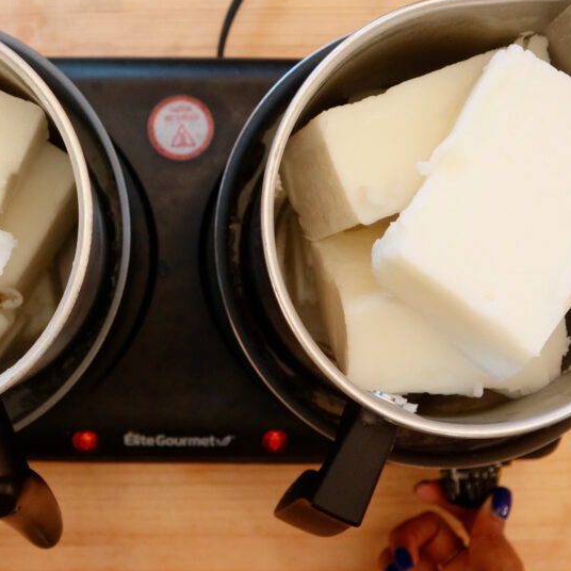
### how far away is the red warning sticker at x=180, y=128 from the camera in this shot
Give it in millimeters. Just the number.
474

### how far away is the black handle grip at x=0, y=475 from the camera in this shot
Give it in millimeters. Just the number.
338

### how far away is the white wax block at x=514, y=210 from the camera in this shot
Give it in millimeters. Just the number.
354

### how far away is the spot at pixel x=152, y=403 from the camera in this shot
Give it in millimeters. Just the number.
473

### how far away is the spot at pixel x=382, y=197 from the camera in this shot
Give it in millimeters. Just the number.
370

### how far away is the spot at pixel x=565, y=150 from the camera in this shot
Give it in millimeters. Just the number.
357

